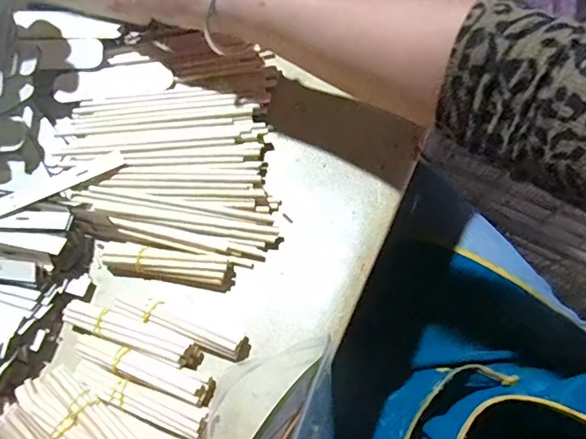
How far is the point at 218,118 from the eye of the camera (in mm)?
414

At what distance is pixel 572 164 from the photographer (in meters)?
0.266

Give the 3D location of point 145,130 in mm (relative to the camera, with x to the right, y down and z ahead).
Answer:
(-126, -76, 413)

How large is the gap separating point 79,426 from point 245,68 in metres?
0.317

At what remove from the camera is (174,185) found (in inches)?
15.62

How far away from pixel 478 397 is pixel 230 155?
302 mm

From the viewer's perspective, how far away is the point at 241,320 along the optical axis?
379 millimetres

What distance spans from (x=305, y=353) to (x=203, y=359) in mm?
77

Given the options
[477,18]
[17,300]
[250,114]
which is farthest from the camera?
[250,114]

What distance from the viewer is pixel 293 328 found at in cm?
37.3

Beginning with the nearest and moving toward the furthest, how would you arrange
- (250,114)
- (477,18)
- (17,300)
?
(477,18) → (17,300) → (250,114)

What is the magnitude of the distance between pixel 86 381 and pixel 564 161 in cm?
33.2

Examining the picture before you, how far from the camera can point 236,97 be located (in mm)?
416

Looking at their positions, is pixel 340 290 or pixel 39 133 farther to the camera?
pixel 39 133

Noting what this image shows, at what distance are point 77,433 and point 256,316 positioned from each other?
0.478 ft

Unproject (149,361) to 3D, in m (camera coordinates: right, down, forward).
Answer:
(-0.105, 0.104, 0.355)

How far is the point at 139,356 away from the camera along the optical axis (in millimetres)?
357

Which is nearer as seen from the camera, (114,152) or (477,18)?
(477,18)

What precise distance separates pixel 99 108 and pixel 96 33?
0.080m

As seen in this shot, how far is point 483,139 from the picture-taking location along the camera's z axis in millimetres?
311

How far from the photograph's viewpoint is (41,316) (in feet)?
1.189

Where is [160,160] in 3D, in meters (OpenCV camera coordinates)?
(-0.109, -0.049, 0.401)
